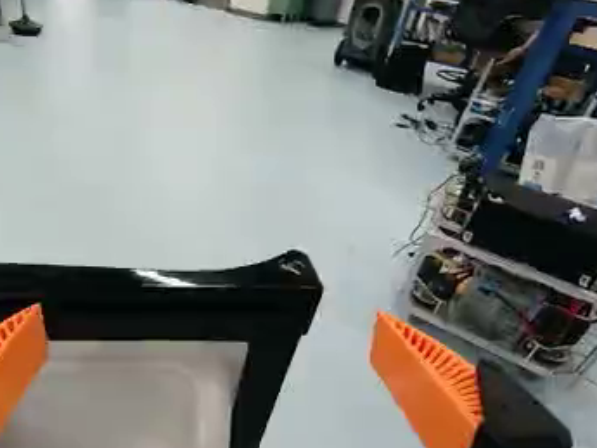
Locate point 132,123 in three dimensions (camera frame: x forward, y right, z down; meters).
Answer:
(2.324, -0.984, -0.600)

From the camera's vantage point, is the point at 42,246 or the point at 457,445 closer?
the point at 457,445

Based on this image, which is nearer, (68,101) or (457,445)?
(457,445)

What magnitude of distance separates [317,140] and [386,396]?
1.849 m

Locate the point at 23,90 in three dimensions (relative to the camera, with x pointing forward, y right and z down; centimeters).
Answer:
(239.0, -177.3, -87.3)

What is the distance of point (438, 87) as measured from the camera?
185.75 inches

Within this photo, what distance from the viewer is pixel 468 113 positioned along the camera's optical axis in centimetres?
292.6

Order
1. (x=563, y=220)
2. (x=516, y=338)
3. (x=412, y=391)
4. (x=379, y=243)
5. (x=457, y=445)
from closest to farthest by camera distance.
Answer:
(x=457, y=445) < (x=412, y=391) < (x=563, y=220) < (x=516, y=338) < (x=379, y=243)

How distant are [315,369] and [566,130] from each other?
0.987 m

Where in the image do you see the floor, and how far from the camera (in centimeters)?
(96, 142), 201.7 centimeters

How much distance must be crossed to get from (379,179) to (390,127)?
1022 millimetres

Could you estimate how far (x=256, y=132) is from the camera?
103.54 inches

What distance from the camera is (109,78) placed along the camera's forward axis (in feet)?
9.608

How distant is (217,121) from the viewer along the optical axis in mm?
2636

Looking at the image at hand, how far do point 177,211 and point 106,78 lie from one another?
1.876 m

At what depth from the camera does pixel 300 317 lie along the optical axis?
0.231m

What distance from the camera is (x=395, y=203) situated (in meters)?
2.209

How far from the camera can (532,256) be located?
1.205m
